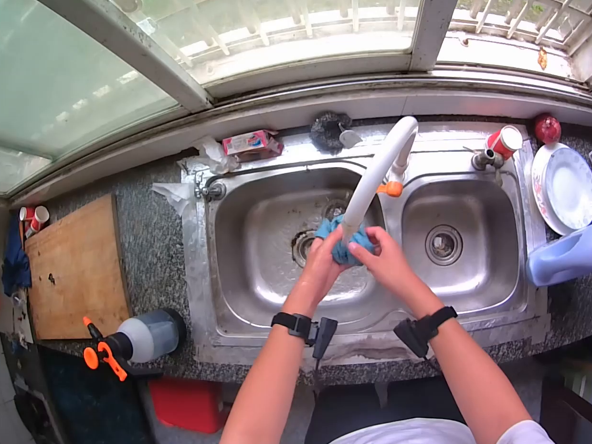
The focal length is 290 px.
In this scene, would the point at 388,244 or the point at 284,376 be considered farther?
the point at 388,244

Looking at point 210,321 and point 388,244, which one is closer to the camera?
point 388,244

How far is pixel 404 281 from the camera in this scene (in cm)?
43.3

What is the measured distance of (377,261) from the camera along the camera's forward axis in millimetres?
465

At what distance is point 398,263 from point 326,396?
0.569m

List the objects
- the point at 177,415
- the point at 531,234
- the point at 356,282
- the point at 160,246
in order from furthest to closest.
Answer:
1. the point at 177,415
2. the point at 356,282
3. the point at 160,246
4. the point at 531,234

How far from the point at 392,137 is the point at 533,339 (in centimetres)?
61.8

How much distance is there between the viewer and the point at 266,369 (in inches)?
14.58

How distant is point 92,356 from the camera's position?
399 millimetres

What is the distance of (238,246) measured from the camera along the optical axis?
2.621 feet

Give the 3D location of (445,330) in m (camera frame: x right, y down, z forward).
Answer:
(0.218, 0.153, 0.365)

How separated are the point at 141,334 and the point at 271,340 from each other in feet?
1.066

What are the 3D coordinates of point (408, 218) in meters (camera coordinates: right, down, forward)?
(0.292, -0.012, 0.728)

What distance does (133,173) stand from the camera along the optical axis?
73.3 cm

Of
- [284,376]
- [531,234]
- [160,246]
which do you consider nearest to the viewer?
[284,376]

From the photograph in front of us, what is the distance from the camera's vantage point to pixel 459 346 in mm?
341

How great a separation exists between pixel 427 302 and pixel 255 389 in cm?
28.0

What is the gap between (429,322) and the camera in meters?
0.381

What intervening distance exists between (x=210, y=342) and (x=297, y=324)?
1.067ft

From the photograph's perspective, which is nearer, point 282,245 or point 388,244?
point 388,244

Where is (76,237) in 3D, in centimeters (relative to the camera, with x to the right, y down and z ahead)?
(-68.3, 3.2, 72.9)

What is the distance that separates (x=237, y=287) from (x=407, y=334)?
1.533 ft

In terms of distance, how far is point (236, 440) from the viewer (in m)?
0.294
